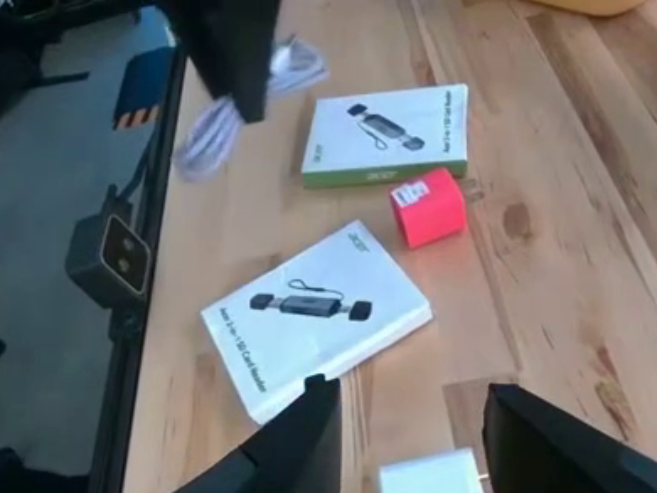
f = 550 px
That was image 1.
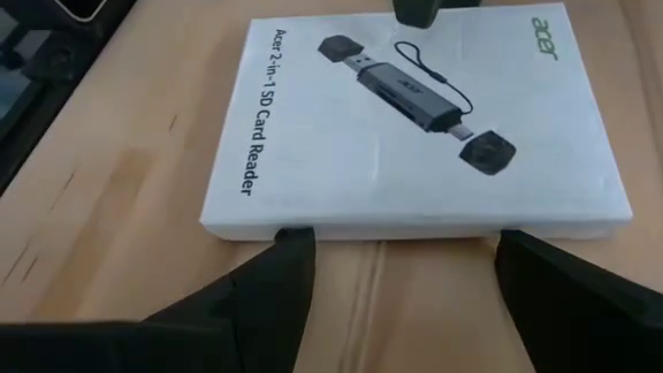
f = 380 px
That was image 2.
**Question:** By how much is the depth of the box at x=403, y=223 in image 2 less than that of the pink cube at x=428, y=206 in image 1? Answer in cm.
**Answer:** 22.3

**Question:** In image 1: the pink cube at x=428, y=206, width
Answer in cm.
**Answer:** 4.1

